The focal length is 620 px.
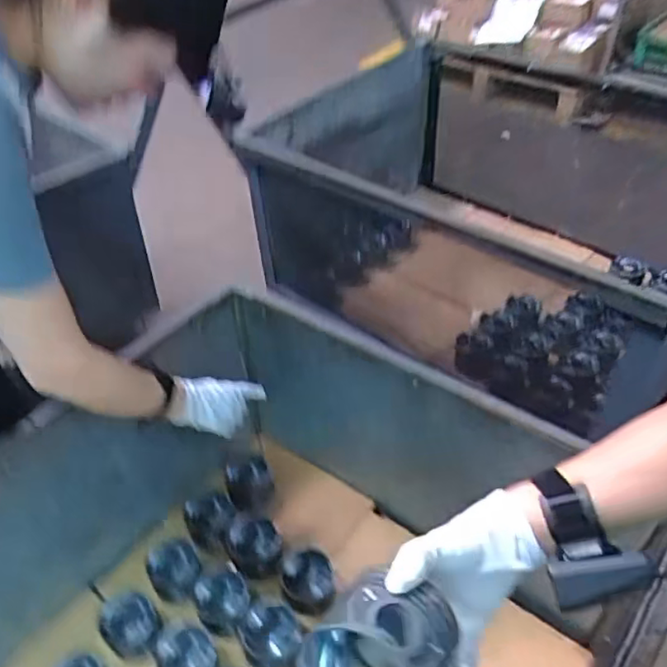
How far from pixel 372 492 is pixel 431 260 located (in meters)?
0.821

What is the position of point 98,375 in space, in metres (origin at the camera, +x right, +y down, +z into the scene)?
(-0.286, 0.051, 0.737)

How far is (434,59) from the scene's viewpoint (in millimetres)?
2233

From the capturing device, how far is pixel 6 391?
90.5 centimetres

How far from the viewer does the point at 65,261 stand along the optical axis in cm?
154.9

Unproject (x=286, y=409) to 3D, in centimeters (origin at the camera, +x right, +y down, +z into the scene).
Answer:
(-8.4, 13.4, 108.6)

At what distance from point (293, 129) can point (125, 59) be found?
99.8cm

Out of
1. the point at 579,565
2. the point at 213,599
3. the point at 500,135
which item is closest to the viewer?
the point at 579,565

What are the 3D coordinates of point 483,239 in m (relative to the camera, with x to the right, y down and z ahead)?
(0.254, -0.158, 1.105)

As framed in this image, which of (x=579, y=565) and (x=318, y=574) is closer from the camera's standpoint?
(x=579, y=565)

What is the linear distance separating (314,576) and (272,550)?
81 millimetres

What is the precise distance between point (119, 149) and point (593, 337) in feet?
3.878

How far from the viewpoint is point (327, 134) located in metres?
1.731

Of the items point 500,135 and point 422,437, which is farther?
point 500,135

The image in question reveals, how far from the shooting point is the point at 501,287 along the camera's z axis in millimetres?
1706

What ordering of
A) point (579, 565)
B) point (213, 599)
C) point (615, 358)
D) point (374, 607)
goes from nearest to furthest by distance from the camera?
1. point (374, 607)
2. point (579, 565)
3. point (213, 599)
4. point (615, 358)

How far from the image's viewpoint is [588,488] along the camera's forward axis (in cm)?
47.3

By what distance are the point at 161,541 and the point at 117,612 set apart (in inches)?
5.27

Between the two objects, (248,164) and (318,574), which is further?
(248,164)

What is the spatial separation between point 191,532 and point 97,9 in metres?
0.807

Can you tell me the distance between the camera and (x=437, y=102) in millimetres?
2326

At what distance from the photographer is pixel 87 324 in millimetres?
1721

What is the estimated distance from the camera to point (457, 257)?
5.693 ft
